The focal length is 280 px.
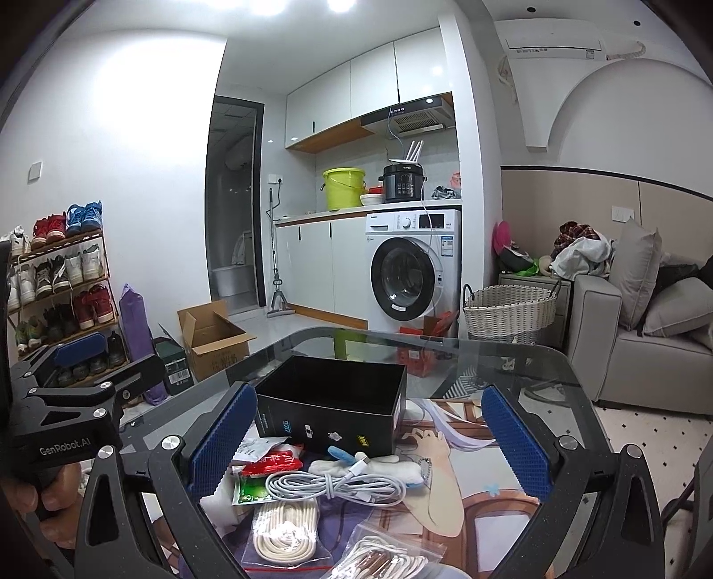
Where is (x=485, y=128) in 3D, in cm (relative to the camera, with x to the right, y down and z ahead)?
(67.3, -105.4, 123.9)

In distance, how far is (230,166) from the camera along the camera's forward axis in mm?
2023

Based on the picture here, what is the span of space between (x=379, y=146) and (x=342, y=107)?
19.66 inches

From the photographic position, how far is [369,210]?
5.683 feet

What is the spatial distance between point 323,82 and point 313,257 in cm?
169.8

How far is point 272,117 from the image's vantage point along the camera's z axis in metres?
2.118

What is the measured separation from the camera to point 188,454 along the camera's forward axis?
0.059 m

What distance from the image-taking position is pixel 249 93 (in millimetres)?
1846

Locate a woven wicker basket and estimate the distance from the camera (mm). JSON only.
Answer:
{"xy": [508, 311], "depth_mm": 1042}

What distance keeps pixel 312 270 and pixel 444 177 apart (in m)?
1.307

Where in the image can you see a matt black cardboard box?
(330, 401)

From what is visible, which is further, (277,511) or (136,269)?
(136,269)

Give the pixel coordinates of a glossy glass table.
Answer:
(513,356)

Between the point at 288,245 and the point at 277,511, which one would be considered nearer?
the point at 277,511

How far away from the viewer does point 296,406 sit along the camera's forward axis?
0.277m

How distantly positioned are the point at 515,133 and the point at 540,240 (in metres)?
0.788

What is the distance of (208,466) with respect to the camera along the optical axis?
0.064 metres

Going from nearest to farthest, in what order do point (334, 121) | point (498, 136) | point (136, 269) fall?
point (136, 269) → point (498, 136) → point (334, 121)

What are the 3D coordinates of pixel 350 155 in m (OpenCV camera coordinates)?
(-0.182, -1.469, 2.330)

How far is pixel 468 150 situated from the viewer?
1.210 metres
